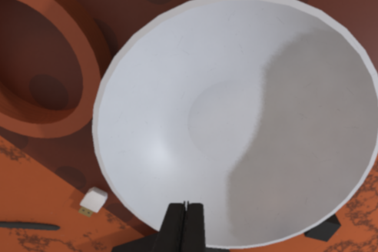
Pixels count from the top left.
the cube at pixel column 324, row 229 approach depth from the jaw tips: 9.0 cm
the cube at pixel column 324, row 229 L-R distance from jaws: 11.3 cm right
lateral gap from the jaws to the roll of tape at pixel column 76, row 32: 6.7 cm left
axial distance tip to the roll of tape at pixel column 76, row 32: 8.9 cm
